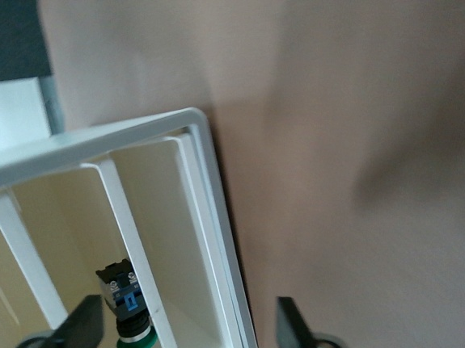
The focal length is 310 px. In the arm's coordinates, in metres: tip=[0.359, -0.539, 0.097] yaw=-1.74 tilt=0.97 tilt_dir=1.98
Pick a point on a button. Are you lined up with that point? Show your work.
Button: pixel (128, 312)
Spot straight below the gripper: (305, 235)
Error right in the picture ≈ -0.087 m
Error up in the picture ≈ -0.079 m
Picture right, in the arm's axes = (cos(yaw), sin(yaw)) = (cos(-1.74), sin(-1.74)) = (-0.168, -0.986)
Picture up, in the arm's axes = (-sin(yaw), cos(yaw)) = (0.986, -0.168)
Move = error right × picture right + error up × picture up = -0.087 × (-0.168, -0.986) + (-0.079) × (0.986, -0.168) = (-0.063, 0.099) m
Goal = tip + move = (0.359, -0.539) + (-0.063, 0.099) = (0.296, -0.440) m
Length of the move = √((-0.063)² + 0.099²) = 0.117 m
Lined up (within 0.02 m)? 0.117 ≥ 0.02, so no
